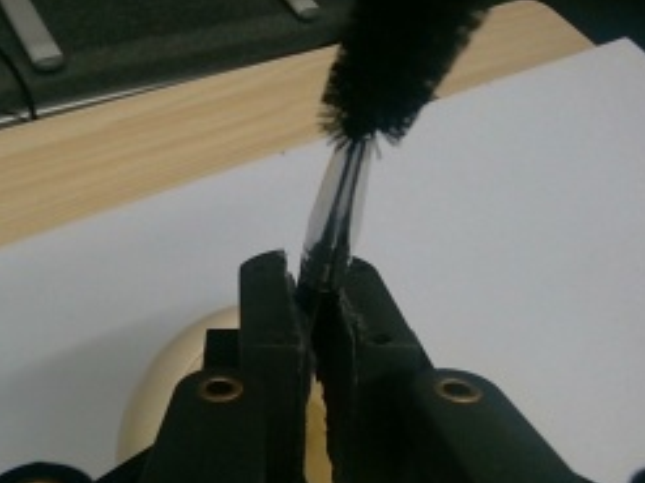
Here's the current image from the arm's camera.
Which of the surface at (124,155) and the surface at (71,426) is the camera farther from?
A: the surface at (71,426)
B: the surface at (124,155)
B: the surface at (124,155)
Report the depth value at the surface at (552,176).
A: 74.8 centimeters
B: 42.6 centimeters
B: 42.6 centimeters
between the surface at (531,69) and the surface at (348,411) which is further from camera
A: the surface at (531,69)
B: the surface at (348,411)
A: the surface at (531,69)
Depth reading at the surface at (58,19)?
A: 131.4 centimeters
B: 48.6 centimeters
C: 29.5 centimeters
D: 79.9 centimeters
A: 131.4 centimeters
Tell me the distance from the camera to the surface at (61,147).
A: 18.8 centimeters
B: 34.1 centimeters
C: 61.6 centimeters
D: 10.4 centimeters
B: 34.1 centimeters
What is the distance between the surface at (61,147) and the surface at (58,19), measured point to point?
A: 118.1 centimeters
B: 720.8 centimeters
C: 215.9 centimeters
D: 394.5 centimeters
A: 118.1 centimeters
